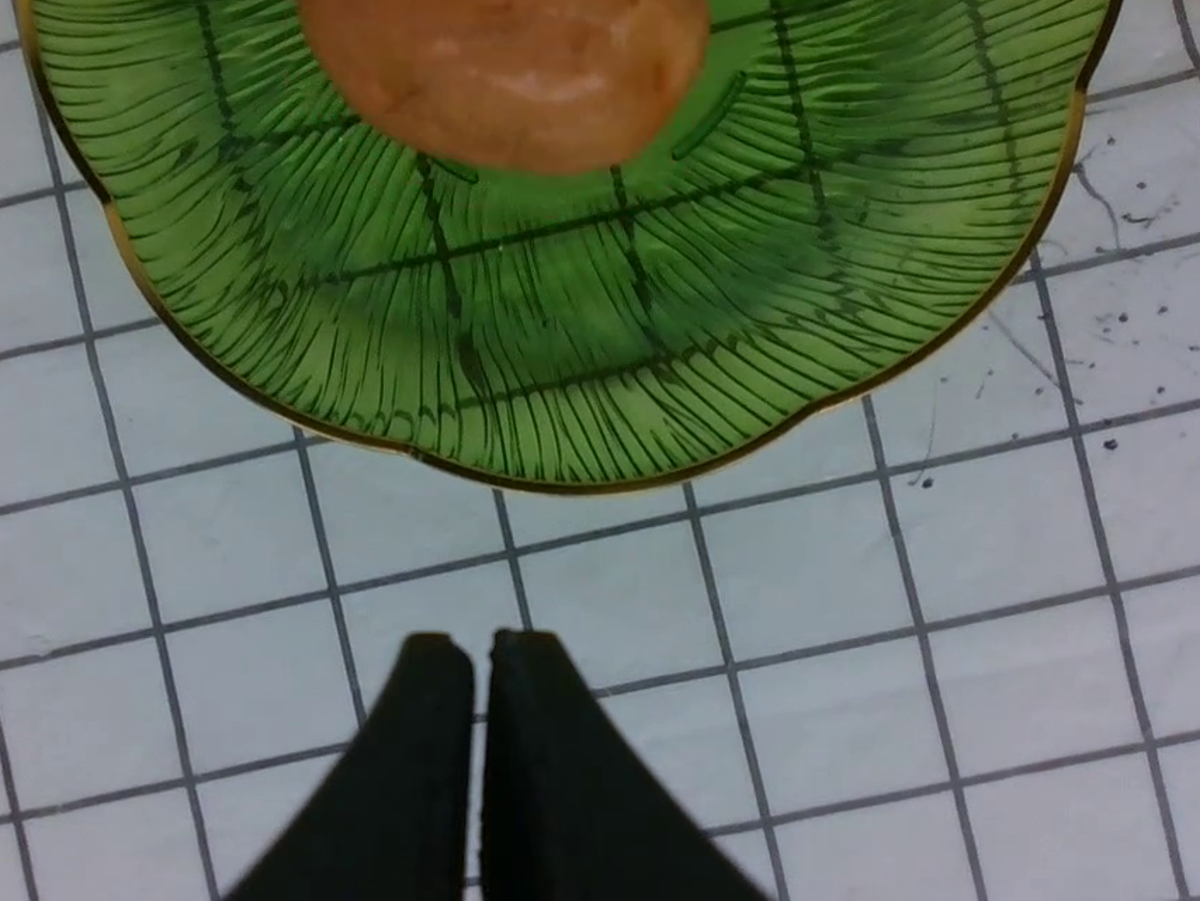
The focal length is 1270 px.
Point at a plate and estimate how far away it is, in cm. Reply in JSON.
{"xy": [614, 353], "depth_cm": 32.1}
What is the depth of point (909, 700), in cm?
32.0
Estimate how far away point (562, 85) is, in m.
0.268
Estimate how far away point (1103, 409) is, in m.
0.316
